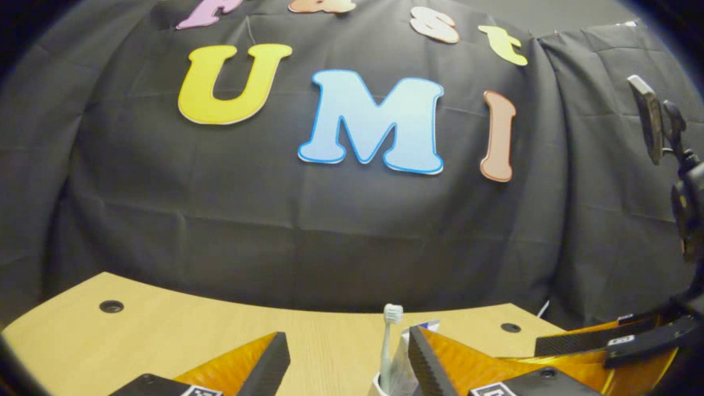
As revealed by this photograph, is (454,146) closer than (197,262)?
No

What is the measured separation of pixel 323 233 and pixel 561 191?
97.2 centimetres

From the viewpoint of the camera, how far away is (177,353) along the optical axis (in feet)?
0.885

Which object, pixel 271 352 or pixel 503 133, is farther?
pixel 503 133

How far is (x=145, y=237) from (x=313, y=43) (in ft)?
2.887

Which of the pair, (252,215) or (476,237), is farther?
(476,237)

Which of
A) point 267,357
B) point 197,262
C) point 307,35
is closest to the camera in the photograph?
point 267,357

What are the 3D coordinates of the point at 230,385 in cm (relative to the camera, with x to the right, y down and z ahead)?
(-5.1, 8.6, 6.9)

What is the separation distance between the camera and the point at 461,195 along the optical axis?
29.15 inches

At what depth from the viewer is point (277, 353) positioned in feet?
0.360

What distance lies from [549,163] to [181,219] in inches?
51.89

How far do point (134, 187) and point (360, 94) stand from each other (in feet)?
2.496

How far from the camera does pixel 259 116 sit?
0.677m

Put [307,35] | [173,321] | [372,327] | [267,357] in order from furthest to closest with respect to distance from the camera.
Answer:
[307,35] → [372,327] → [173,321] → [267,357]

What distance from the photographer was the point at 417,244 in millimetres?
713

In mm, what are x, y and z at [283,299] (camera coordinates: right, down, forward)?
(-195, 322, 650)

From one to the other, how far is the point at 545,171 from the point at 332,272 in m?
0.902

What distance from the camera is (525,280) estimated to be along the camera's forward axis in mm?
772

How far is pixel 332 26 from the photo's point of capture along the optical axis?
73.1 centimetres

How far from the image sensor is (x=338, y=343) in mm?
421

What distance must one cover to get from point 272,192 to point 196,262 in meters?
0.318

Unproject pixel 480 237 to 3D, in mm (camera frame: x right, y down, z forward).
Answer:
(415, 139, 744)

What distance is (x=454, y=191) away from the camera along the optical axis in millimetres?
736
